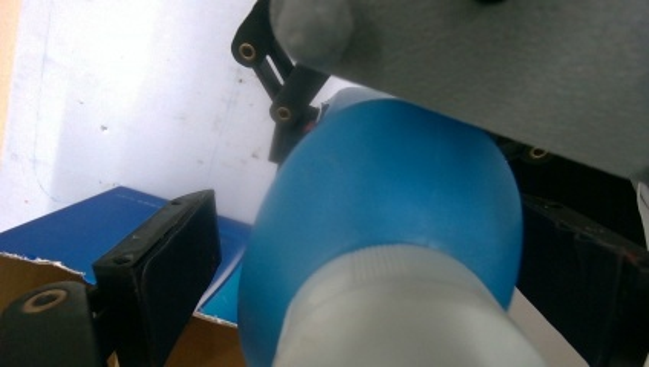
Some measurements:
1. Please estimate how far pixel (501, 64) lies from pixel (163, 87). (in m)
0.347
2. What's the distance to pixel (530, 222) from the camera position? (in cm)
8.2
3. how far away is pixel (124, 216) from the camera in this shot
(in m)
0.292
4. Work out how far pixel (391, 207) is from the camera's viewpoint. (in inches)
2.8
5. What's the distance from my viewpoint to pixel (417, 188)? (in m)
0.073
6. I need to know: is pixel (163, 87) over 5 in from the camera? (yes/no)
yes
